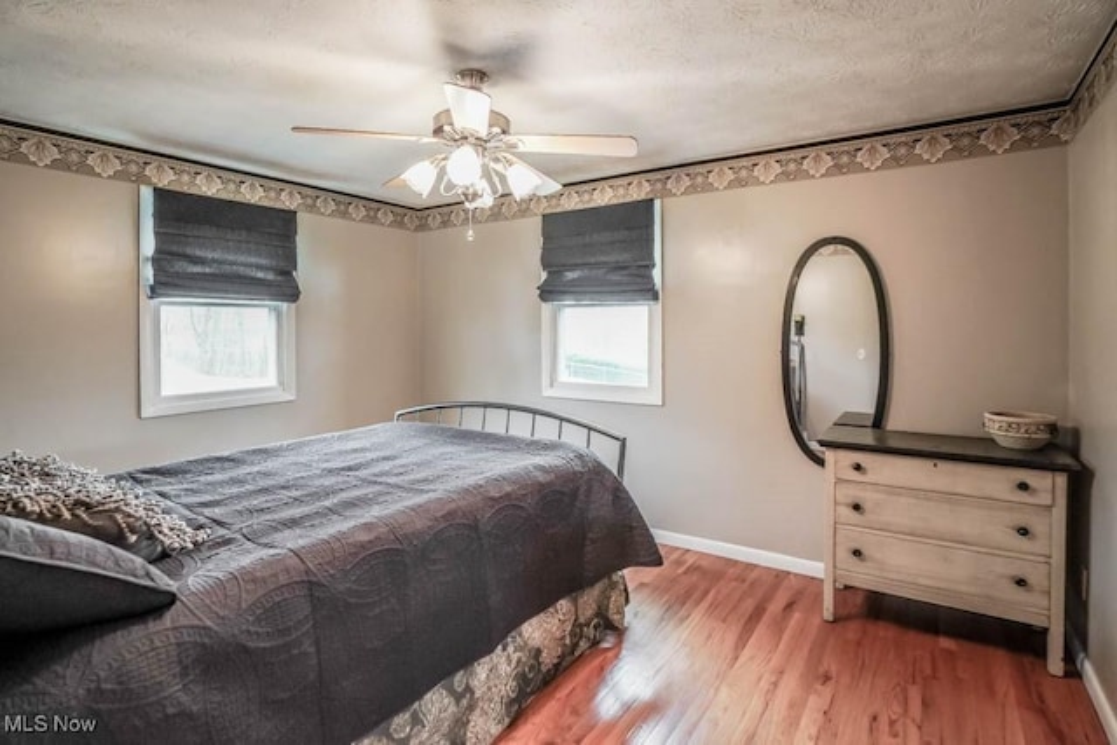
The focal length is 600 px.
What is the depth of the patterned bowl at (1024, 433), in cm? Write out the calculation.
Opposite edges: (982, 426), (1057, 431)
Real size: about 30.7 cm
Size in the image = sqrt((1057 - 982)^2 + (431 - 426)^2) = 75 px
Distance = focal length * real size / size in the image = 600 * 30.7 / 75 = 245.6 cm
